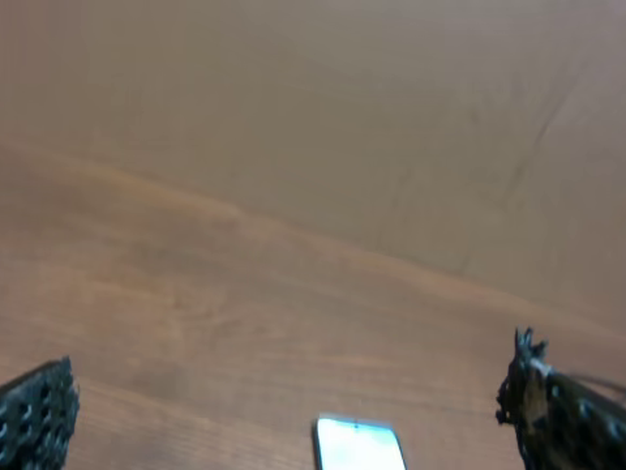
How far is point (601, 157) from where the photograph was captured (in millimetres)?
627

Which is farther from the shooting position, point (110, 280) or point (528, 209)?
point (528, 209)

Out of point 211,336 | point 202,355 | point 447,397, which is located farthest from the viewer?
point 447,397

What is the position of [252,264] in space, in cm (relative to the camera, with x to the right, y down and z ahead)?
(-7.8, 3.7, 53.7)

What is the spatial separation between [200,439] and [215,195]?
16.32 inches

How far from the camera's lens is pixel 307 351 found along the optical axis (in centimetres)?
43.5

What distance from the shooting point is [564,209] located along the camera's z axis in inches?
26.09

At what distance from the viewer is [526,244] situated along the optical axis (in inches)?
27.16

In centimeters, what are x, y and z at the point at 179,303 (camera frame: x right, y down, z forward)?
(-13.9, 7.1, 43.0)

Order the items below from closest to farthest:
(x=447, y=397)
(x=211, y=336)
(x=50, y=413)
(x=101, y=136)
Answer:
1. (x=50, y=413)
2. (x=211, y=336)
3. (x=447, y=397)
4. (x=101, y=136)

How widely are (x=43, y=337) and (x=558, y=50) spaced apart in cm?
67.1

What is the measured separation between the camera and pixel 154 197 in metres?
0.598

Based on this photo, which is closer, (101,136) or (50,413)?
(50,413)

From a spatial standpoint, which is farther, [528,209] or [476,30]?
[528,209]

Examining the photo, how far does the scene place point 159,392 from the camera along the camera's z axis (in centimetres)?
33.4

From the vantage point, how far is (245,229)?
608 mm

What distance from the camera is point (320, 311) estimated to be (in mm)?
502

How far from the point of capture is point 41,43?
22.18 inches

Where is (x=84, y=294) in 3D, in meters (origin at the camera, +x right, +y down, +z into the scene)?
(-0.223, 0.058, 0.394)

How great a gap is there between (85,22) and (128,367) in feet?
1.573

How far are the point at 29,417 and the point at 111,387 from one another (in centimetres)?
28.3

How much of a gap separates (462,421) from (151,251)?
1.244 feet

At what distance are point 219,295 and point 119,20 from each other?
0.401 m
